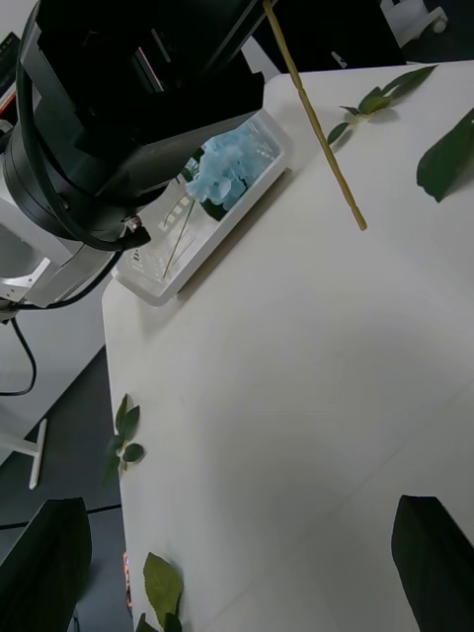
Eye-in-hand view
The z-distance from the camera to the spot at (388, 268) is 40.3 cm.
With the spot at (376, 197) set to zero depth, the spot at (146, 427) sits at 11.9 cm.
The depth of the spot at (439, 178) is 39.9 cm.
The depth of the spot at (181, 160) is 20.7 cm.
